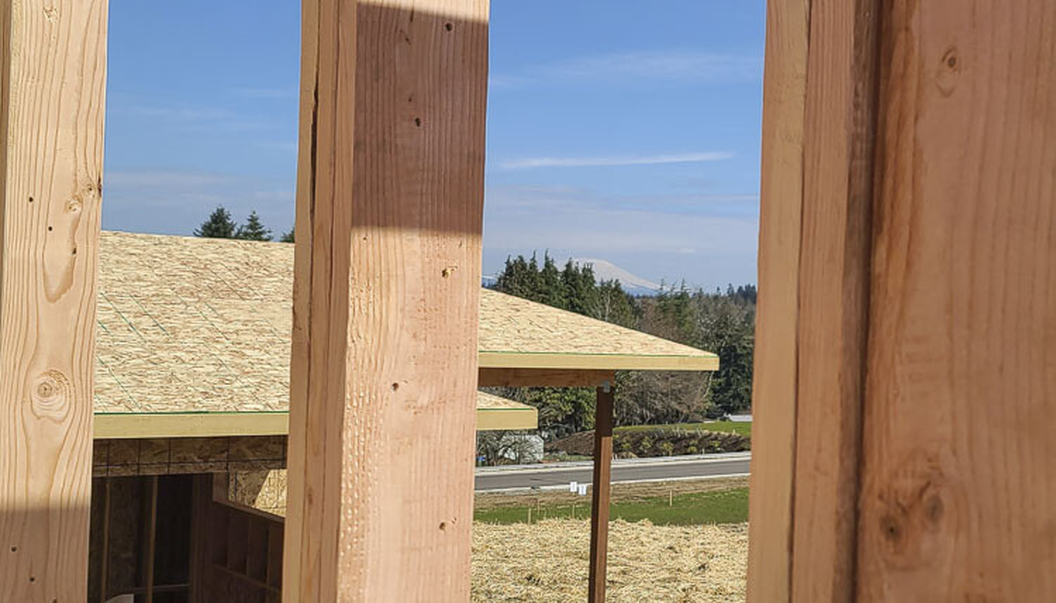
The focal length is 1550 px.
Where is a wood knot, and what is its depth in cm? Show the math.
Position in the image: (915, 512)
Opposite edges: (907, 565), (925, 451)
Apparent span = sqrt((925 - 907)**2 + (565 - 451)**2) = 115 px
Physical span ~ 5.0 cm
Depth = focal length * physical span / apparent span = 1550 * 5.0 / 115 = 67.4 cm
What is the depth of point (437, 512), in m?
0.707
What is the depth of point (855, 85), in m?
0.673
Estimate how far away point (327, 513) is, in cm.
70.6
